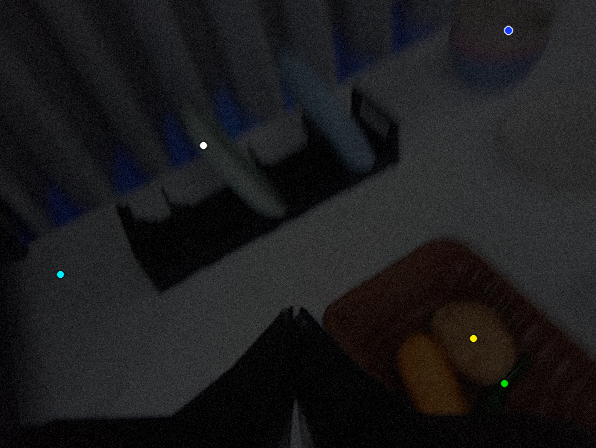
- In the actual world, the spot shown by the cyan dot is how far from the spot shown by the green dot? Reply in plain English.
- Between the spot shown by the cyan dot and the spot shown by the green dot, the distance is 24.3 in.
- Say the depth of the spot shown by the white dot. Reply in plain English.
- The scene depth at the spot shown by the white dot is 22.1 in.
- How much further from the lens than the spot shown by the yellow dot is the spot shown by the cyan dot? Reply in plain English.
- The spot shown by the cyan dot is farther from the camera than the spot shown by the yellow dot by 9.8 in.
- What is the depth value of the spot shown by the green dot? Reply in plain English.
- The photo places the spot shown by the green dot at a depth of 18.7 in.
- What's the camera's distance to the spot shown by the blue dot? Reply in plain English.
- The spot shown by the blue dot sits 31.2 in from the camera.
